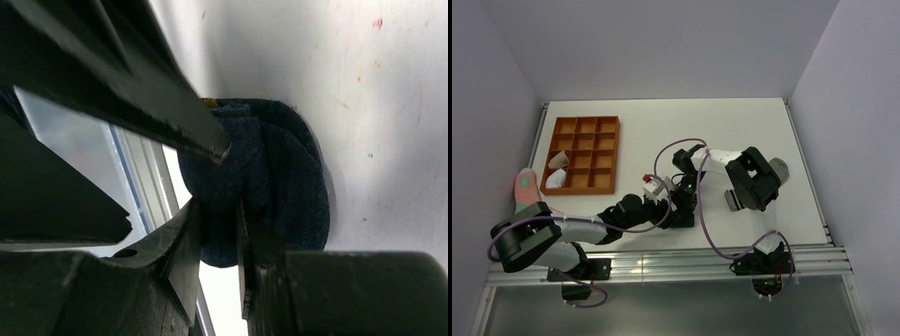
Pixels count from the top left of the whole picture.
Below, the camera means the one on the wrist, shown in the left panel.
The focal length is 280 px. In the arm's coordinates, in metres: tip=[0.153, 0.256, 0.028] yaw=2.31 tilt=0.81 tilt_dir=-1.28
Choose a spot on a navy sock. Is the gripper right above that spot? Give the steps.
Navy sock: at (280, 176)
Where the gripper would land: (245, 184)
Gap right in the picture ≈ 0.029 m
Gap up in the picture ≈ 0.023 m
Picture right, in the arm's axes = (cos(yaw), sin(yaw)) = (cos(2.31), sin(2.31)) = (-0.674, 0.739)
Picture up, in the arm's axes = (-sin(yaw), cos(yaw)) = (-0.739, -0.674)
Move = gap right × picture right + gap up × picture up = 0.029 × (-0.674, 0.739) + 0.023 × (-0.739, -0.674) = (-0.037, 0.006) m
Target = tip + move = (0.153, 0.256) + (-0.037, 0.006) = (0.116, 0.262) m
Length of the move = √((-0.037)² + 0.006²) = 0.037 m
Lined up (within 0.02 m)? 0.037 ≥ 0.02, so no
